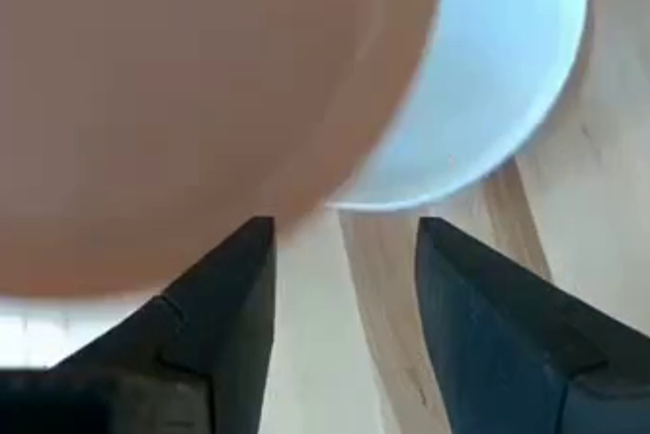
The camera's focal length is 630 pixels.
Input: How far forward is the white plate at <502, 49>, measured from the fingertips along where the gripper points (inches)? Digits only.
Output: 7.5
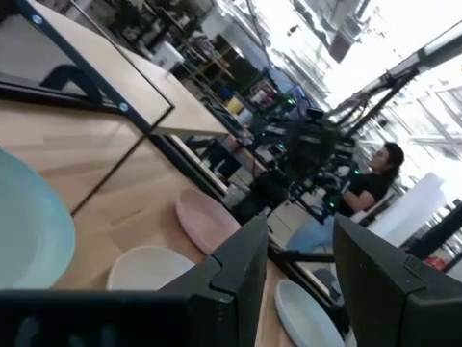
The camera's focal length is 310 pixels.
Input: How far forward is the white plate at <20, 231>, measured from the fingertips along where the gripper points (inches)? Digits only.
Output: 6.4
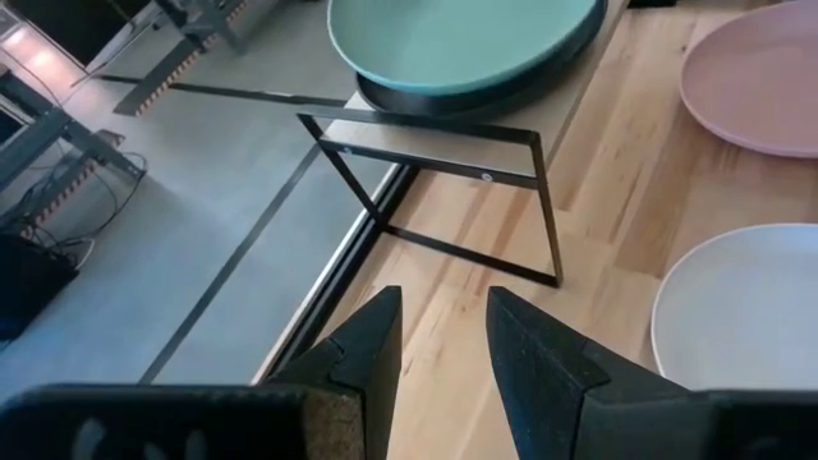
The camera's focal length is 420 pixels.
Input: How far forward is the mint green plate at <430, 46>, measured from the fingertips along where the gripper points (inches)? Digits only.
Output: 9.7
